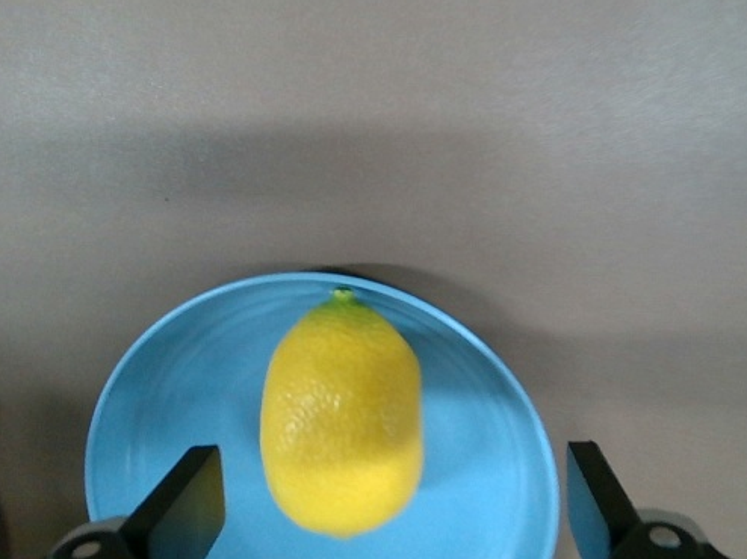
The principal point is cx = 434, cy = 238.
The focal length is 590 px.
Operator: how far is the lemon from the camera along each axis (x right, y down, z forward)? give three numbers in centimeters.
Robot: (-3.1, 7.1, 19.8)
